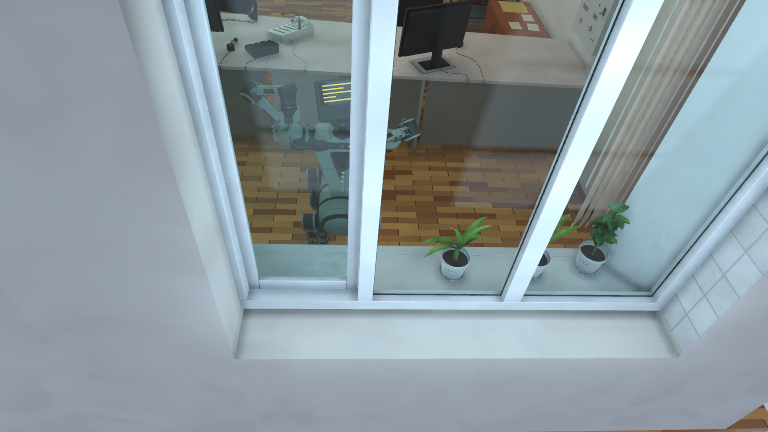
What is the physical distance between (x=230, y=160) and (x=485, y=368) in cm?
129.7

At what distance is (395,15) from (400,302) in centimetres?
117.9

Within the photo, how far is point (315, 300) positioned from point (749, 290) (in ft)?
5.098

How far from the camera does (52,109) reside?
40.42 inches

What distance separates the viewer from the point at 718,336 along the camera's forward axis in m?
1.856

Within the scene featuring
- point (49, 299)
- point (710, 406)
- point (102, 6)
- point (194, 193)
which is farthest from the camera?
point (710, 406)

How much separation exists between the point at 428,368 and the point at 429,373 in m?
0.046

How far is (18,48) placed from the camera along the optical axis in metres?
0.928

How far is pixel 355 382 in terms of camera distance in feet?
6.628

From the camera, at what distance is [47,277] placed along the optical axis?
1.436m

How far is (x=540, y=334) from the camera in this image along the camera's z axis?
6.580 ft

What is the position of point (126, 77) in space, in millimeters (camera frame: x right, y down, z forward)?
(-527, -283, 980)

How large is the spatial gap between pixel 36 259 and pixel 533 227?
155.3 cm

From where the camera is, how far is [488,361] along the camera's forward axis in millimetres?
1931

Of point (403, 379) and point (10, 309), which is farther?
point (403, 379)

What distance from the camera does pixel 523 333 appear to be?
2.003 meters

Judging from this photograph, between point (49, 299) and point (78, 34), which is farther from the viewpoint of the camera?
point (49, 299)

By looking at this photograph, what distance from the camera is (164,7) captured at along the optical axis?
42.43 inches

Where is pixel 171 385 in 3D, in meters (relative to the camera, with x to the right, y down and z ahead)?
(-0.877, 0.699, 1.975)

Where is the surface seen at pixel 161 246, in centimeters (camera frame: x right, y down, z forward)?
(-63.0, 8.6, 135.6)

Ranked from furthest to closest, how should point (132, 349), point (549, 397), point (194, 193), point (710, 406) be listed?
point (710, 406), point (549, 397), point (132, 349), point (194, 193)

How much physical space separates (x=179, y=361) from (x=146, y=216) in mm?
808

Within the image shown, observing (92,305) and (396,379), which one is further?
(396,379)
